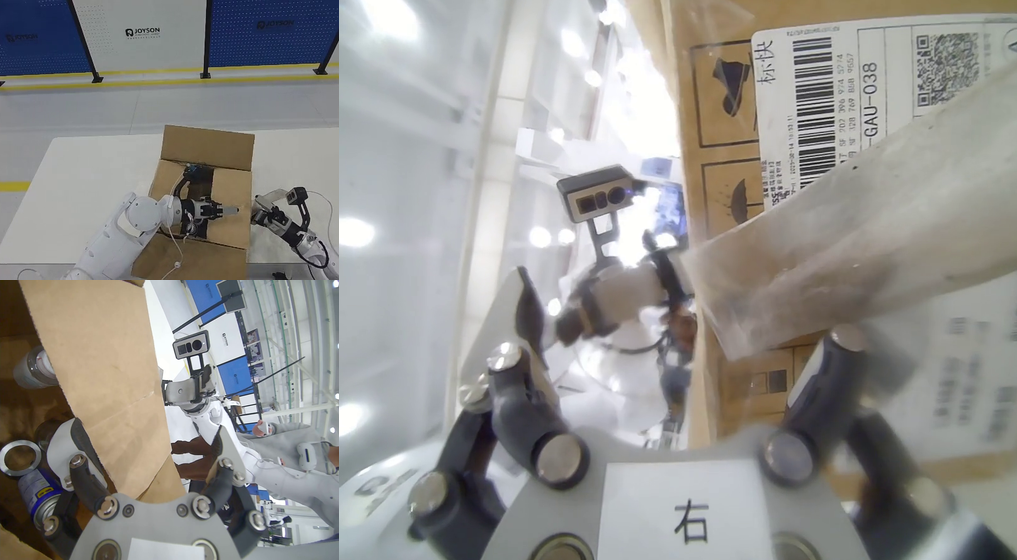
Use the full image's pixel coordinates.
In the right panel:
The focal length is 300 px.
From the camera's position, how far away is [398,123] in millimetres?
3359

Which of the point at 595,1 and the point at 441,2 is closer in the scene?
the point at 441,2

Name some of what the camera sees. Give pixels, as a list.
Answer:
- loose tape strip [915,202]

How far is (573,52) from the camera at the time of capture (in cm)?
535.0

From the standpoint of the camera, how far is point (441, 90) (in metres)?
3.754

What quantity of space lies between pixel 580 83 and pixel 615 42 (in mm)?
1168

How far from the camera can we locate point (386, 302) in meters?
3.916

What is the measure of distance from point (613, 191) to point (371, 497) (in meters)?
0.416

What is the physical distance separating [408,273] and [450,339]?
5.218ft

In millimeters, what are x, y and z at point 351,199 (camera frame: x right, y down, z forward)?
(-3629, -876, 3113)

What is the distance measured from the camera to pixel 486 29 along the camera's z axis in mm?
4030

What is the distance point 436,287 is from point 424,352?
1067mm

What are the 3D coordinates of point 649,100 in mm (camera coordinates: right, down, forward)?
(-621, -3710, 6020)

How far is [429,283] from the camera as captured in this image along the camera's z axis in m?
4.525

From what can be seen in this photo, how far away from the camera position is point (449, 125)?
4042 millimetres

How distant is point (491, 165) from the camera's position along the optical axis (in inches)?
185.07

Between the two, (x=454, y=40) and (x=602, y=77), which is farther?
(x=602, y=77)
